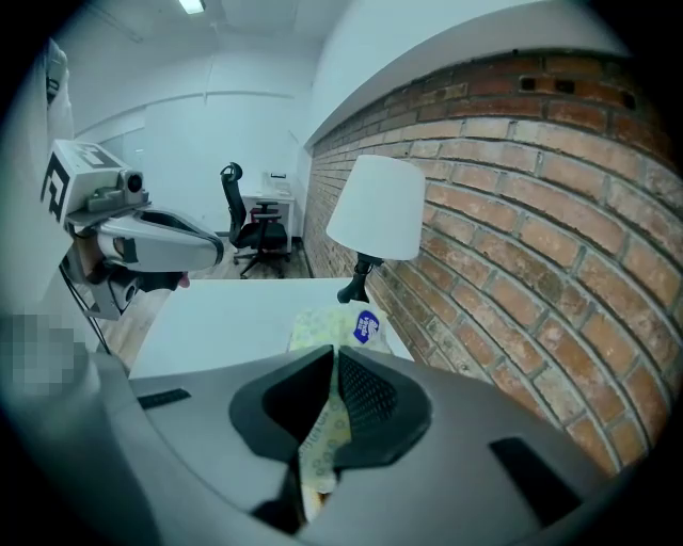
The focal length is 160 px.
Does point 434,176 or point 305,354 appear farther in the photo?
point 434,176

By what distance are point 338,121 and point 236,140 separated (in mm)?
1636

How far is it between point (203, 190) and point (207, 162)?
0.39 metres

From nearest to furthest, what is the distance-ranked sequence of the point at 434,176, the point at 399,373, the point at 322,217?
1. the point at 399,373
2. the point at 434,176
3. the point at 322,217

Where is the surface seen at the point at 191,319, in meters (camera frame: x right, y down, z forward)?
(-0.344, 0.117, 0.290)

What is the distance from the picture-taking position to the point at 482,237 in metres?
0.25

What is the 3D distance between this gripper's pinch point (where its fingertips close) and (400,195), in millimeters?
247

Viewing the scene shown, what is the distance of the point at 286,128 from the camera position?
1.61 metres

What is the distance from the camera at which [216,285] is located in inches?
15.77

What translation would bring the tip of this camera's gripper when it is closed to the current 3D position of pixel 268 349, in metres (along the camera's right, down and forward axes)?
(-0.136, 0.109, 0.185)

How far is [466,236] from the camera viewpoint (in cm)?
28.4

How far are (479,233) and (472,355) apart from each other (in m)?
0.26

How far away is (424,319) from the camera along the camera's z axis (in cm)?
39.3

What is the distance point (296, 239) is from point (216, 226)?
4.135 feet

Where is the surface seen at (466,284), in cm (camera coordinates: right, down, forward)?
(26.8, 3.1, 28.6)

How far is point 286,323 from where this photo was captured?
357 millimetres

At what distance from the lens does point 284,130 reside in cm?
162.0

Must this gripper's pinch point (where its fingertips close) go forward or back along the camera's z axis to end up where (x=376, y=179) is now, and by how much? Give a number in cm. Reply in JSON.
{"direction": "forward", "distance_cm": 13.7}

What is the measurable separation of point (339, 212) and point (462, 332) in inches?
14.37

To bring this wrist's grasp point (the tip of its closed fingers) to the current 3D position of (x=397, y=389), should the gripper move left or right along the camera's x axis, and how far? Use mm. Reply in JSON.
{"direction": "right", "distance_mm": 31}

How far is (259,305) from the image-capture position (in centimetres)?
38.3

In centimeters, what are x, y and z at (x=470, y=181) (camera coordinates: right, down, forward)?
(27.8, -18.6, 26.2)

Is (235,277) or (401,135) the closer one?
(401,135)

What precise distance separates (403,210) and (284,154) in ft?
7.33

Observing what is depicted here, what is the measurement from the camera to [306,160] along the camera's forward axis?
1.91 meters

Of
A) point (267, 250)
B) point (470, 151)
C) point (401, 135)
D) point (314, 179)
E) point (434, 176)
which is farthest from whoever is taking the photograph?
point (267, 250)

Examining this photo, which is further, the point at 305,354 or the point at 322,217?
the point at 322,217
